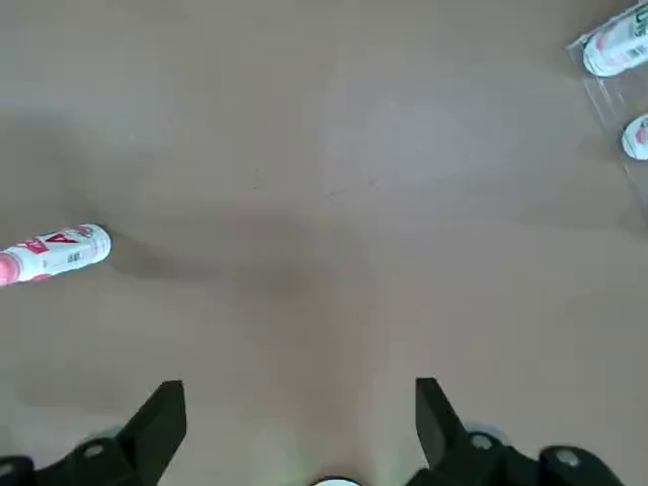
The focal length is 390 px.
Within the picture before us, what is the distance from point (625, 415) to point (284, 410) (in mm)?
592

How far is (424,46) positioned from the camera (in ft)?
1.915

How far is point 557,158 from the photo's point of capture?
23.71 inches

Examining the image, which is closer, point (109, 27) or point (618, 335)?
point (109, 27)

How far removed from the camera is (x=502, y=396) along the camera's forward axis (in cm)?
67.8

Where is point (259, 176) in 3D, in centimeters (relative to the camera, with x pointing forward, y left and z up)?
(63.2, 10.6, 11.0)

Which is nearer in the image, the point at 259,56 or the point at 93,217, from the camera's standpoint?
the point at 259,56

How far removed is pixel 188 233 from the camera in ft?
2.151

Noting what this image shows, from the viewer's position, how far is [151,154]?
635 millimetres

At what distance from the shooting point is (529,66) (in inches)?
22.87

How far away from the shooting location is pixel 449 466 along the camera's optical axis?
89 mm

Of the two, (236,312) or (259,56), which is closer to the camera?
(259,56)

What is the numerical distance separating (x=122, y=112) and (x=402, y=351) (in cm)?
60.9

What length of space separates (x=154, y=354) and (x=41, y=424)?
0.910ft

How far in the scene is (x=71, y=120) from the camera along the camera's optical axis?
633 mm

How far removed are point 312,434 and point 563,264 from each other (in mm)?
522

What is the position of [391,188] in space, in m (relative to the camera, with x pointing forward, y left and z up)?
(0.625, -0.105, 0.089)
